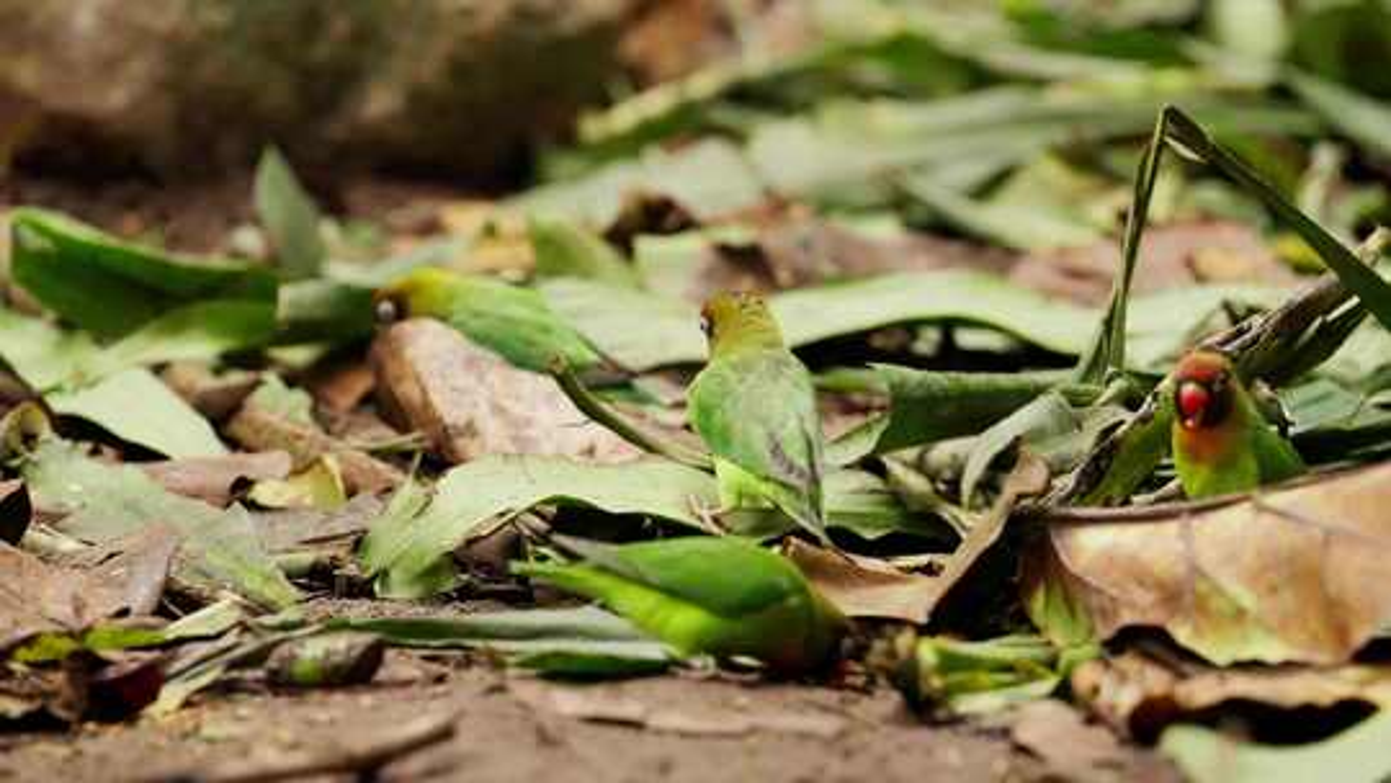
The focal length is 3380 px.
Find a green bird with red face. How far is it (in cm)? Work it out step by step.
Location: (1224, 431)
Opposite edges: (1183, 359), (1253, 488)
Size in pixels = √((1253 - 1183)² + (488 - 359)²) = 147 px
True size ≈ 5.9 cm
Depth = focal length · true size / size in pixels = 3380 · 5.9 / 147 = 135.7 cm
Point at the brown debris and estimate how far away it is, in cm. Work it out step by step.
Location: (480, 400)
Opposite edges: (372, 356), (632, 457)
Size in pixels = √((632 - 372)² + (457 - 356)²) = 279 px
True size ≈ 13.8 cm
Depth = focal length · true size / size in pixels = 3380 · 13.8 / 279 = 167.2 cm
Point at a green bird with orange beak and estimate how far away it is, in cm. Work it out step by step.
Location: (758, 413)
Opposite edges: (722, 294), (820, 539)
Size in pixels = √((820 - 722)² + (539 - 294)²) = 264 px
True size ≈ 11.2 cm
Depth = focal length · true size / size in pixels = 3380 · 11.2 / 264 = 143.4 cm
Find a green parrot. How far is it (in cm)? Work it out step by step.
Location: (707, 598)
Opposite edges: (516, 562), (843, 632)
Size in pixels = √((843 - 516)² + (632 - 562)²) = 334 px
True size ≈ 13.0 cm
Depth = focal length · true size / size in pixels = 3380 · 13.0 / 334 = 131.6 cm
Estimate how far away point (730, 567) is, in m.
1.319
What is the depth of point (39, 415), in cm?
168.7
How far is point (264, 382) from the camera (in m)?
1.799
